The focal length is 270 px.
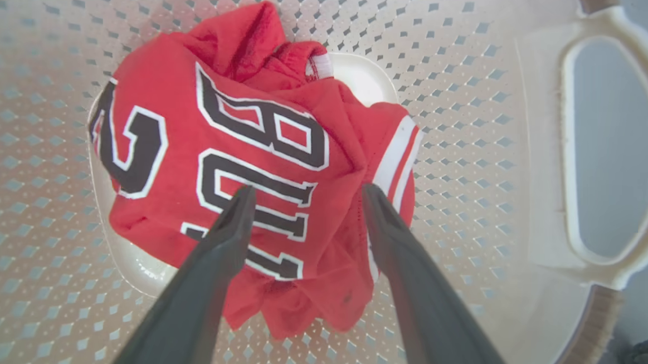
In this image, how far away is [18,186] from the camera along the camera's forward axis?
13.1 cm

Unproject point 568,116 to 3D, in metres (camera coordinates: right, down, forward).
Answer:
(0.125, -0.034, 0.141)

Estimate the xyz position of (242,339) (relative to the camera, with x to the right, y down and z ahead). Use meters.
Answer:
(-0.055, 0.106, 0.184)

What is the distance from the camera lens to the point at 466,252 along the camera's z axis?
0.678 ft

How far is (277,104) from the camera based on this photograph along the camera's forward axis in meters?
0.14

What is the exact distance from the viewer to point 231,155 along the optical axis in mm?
131

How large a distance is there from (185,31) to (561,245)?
0.25m

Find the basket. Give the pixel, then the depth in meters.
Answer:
(462,94), 0.196 meters

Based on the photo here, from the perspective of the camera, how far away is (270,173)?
13.8 centimetres

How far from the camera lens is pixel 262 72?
183 mm

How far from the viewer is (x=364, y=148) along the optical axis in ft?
0.51

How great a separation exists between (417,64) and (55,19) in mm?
223

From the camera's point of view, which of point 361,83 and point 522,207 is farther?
point 361,83

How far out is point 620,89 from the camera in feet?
0.39

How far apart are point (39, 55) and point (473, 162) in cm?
26.9

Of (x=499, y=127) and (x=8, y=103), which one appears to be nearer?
(x=8, y=103)

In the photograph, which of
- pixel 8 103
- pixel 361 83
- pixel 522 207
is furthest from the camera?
pixel 361 83

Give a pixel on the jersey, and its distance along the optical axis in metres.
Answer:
(238, 138), 0.132 metres

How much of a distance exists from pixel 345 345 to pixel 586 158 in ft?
0.56
